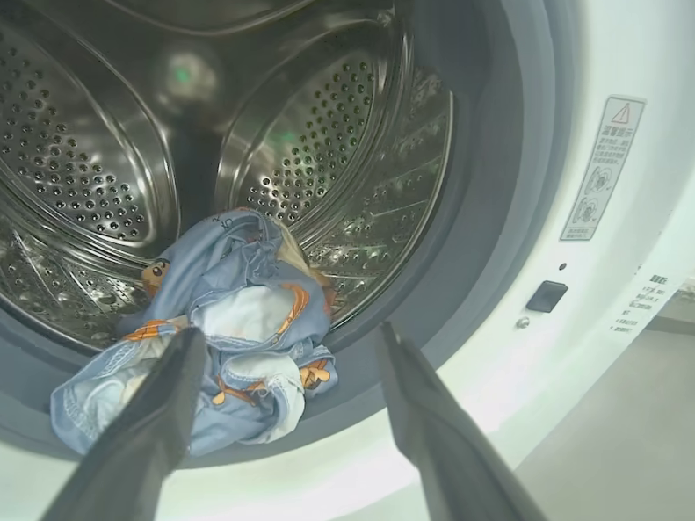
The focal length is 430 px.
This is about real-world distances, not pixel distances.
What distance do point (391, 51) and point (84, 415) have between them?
0.43 meters

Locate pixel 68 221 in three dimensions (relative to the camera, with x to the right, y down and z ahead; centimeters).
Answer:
(-30.5, -4.2, 44.0)

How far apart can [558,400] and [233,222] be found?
27.1cm

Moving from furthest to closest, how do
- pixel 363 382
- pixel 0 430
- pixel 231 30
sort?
pixel 231 30 → pixel 363 382 → pixel 0 430

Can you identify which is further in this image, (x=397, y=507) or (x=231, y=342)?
(x=397, y=507)

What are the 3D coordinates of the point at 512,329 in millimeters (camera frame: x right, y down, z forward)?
(104, 44, 287)

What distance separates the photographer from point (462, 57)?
19.9cm

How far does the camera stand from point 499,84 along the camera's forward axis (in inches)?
7.60

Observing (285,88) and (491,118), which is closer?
(491,118)

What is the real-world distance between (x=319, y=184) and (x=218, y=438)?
375 mm

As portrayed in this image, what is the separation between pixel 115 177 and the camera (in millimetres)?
445

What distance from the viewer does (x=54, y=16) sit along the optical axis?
348 mm

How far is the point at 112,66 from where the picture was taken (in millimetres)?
392

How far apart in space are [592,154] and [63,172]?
1.522 feet

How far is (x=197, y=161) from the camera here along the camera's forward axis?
0.47m

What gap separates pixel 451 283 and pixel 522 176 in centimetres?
7.6

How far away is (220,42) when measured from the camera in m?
0.41

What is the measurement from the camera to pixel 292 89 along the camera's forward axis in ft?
1.53

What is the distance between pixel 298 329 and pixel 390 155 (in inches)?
11.60

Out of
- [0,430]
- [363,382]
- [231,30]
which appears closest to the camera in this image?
[0,430]

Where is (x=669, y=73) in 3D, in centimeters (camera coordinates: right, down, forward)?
(14.5, -8.5, 20.5)

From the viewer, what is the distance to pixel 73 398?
0.20 metres

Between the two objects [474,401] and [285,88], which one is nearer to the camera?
[474,401]
